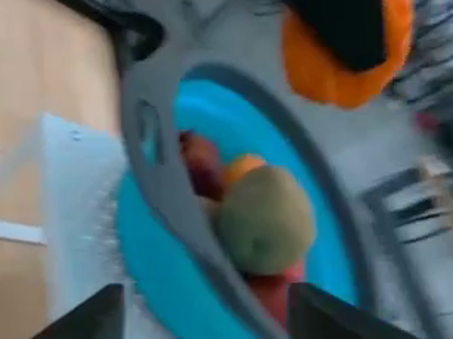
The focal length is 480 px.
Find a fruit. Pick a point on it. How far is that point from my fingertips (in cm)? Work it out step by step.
Where the fingertips would meet: pixel (205, 301), depth ≈ 10.9 cm
Fruit: pixel (266, 211), depth ≈ 22.8 cm
Forward = object depth - fingertip depth = 22.8 - 10.9 = 11.9 cm
Right of the fingertips ≈ 4.1 cm
Down from the fingertips ≈ -2.3 cm
Total distance = √(forward² + right² + down²) = √(11.9² + 4.1² + (-2.3)²) = 12.8 cm
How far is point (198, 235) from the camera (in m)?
0.188
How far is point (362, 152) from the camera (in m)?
4.194
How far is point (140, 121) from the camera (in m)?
0.198
